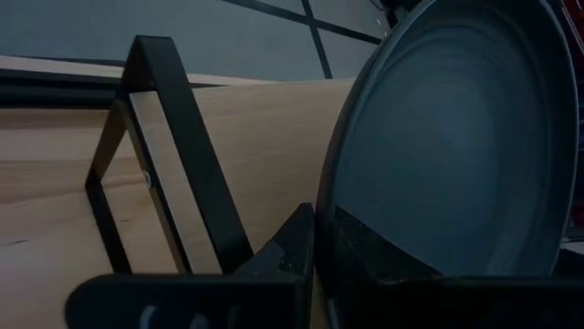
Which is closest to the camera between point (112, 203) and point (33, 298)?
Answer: Looks like point (33, 298).
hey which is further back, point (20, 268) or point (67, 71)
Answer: Point (67, 71), by depth.
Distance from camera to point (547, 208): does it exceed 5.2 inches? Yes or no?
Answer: yes
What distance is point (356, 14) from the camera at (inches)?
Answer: Its depth is about 96.1 inches.
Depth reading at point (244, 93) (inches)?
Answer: The camera is 11.8 inches from point (244, 93).
